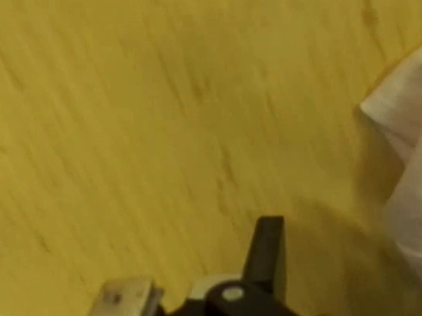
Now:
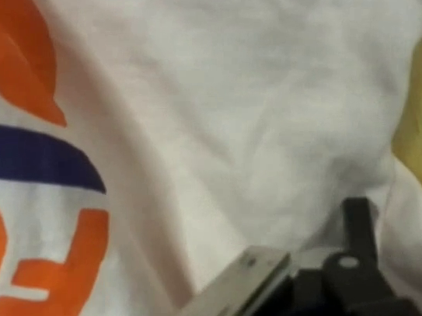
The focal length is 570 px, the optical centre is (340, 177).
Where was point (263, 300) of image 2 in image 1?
on the gripper
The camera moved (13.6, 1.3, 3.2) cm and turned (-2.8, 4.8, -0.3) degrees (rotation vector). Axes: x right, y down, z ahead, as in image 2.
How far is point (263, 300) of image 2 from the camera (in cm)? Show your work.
In image 1: it moves with the camera, so can't triangulate
Estimated depth: about 11.0 cm
